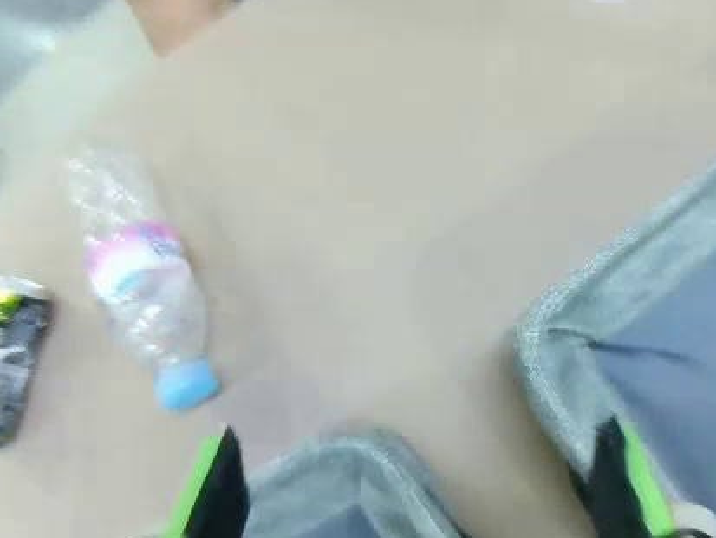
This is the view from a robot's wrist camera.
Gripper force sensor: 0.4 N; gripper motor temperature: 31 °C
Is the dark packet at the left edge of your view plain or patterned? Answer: Patterned
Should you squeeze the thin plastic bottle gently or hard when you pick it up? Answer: Gently
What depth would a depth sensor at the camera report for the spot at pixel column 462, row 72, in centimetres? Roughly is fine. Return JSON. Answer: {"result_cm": 37}
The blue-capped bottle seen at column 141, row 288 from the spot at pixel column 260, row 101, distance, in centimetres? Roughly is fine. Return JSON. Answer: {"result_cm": 14}
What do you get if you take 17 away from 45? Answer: You get 28.
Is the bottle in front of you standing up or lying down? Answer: The bottle is lying down on its side.
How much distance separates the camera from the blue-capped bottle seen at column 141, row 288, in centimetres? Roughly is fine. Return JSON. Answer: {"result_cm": 33}
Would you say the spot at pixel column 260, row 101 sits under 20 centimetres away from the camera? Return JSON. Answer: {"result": false}
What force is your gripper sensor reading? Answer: My gripper force sensor is reading 0.4 N.
